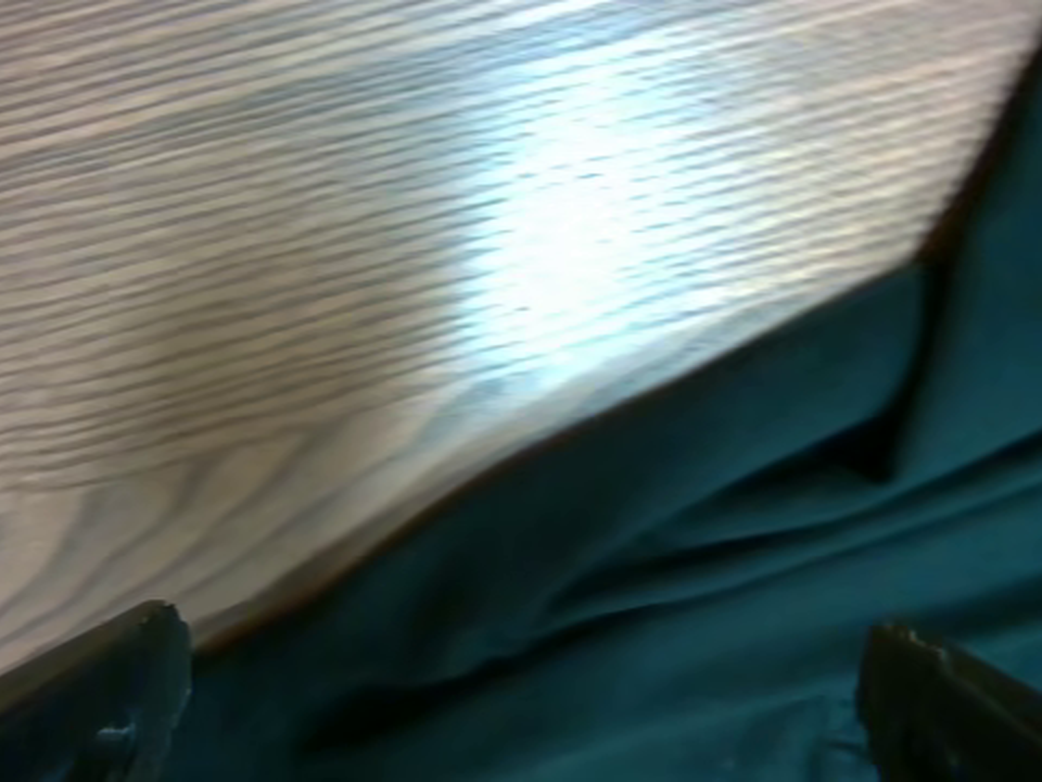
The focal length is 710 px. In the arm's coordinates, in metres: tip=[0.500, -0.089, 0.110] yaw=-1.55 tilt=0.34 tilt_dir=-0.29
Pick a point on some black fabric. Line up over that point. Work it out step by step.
Black fabric: at (928, 463)
Going straight down, the gripper lands at: (482, 455)
Error right in the picture: about 0.117 m
Error up in the picture: about 0.004 m
Picture right, in the arm's axes = (cos(yaw), sin(yaw)) = (cos(-1.55), sin(-1.55)) = (0.021, -1.000)
Picture up, in the arm's axes = (-sin(yaw), cos(yaw)) = (1.000, 0.021)
Move = error right * picture right + error up * picture up = 0.117 * (0.021, -1.000) + 0.004 * (1.000, 0.021) = (0.006, -0.117) m
Goal = tip + move = (0.500, -0.089) + (0.006, -0.117) = (0.506, -0.206) m
Distance to move = sqrt(0.006^2 + (-0.117)^2) = 0.117 m
Lined up before the move (within 0.02 m)? 0.117 >= 0.02, so no
